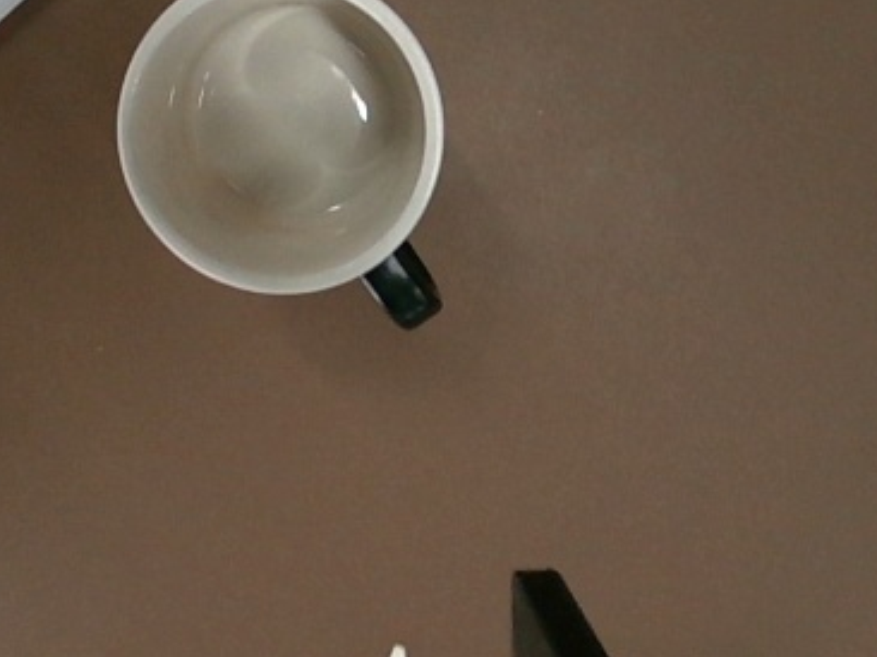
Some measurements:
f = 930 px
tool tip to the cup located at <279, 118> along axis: 19.6 centimetres
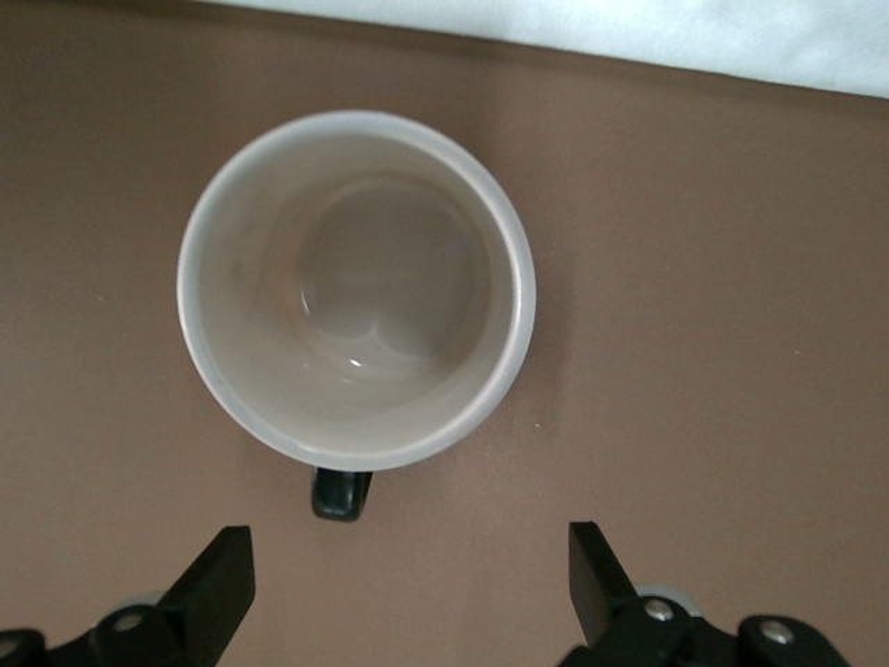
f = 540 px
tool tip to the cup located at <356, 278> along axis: 6.9 centimetres
